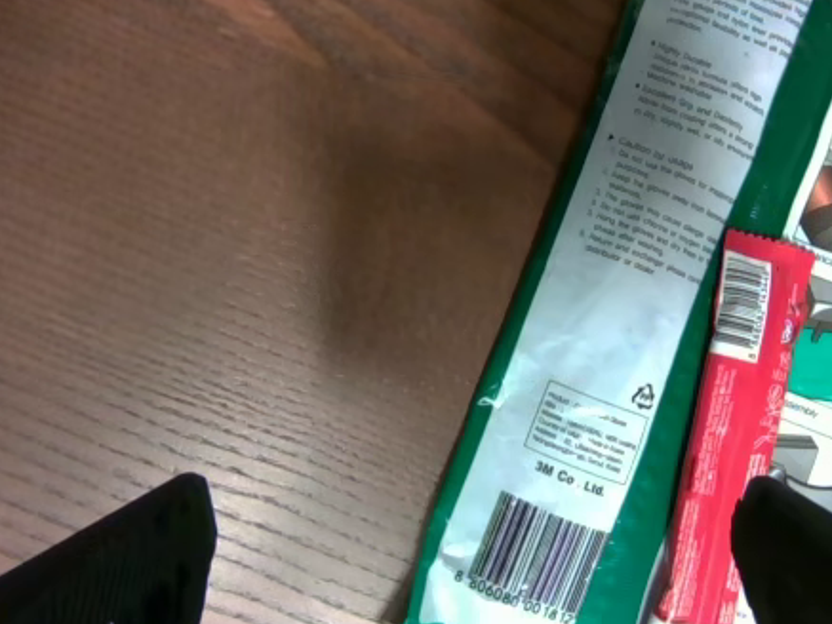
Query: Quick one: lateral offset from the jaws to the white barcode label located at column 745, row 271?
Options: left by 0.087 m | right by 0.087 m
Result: right by 0.087 m
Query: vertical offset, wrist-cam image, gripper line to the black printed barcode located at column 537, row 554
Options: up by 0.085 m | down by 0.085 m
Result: down by 0.085 m
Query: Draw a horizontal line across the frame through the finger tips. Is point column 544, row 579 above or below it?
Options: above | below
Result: below
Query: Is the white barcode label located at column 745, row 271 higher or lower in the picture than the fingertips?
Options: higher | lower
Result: higher
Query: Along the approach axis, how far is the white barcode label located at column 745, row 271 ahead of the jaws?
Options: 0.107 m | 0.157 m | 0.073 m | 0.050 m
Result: 0.107 m
